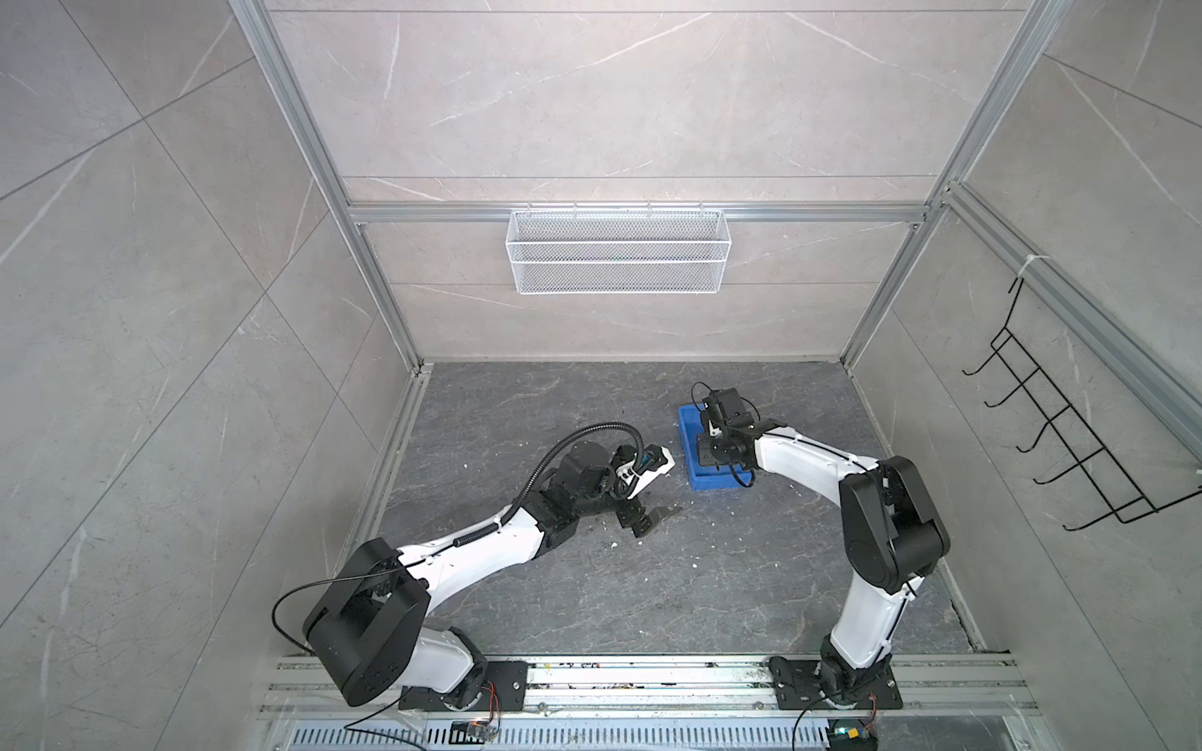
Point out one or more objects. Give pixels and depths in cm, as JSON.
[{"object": "white wire mesh basket", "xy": [648, 258], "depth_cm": 90.1}]
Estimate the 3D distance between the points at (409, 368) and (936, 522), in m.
1.205
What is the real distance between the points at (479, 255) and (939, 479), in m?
1.106
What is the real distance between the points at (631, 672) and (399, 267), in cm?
97.4
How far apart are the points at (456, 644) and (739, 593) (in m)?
0.503
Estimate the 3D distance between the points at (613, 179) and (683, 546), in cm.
73.8
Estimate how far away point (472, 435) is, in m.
1.086
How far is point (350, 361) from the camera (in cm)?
99.5
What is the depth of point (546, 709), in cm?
73.5
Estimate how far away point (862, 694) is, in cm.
68.9
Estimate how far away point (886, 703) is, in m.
0.733
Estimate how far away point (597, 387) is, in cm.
118.2
